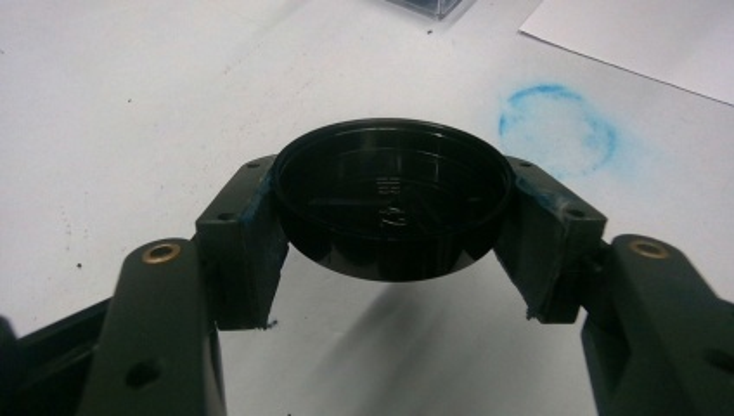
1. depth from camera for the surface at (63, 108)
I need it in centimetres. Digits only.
21.2
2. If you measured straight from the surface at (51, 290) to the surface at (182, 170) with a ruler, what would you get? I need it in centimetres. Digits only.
7.3
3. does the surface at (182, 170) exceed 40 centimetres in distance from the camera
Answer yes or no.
no
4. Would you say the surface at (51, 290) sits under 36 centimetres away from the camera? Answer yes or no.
yes
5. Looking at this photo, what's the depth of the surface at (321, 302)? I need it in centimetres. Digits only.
14.0
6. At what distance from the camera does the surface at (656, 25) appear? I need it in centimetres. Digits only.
17.7
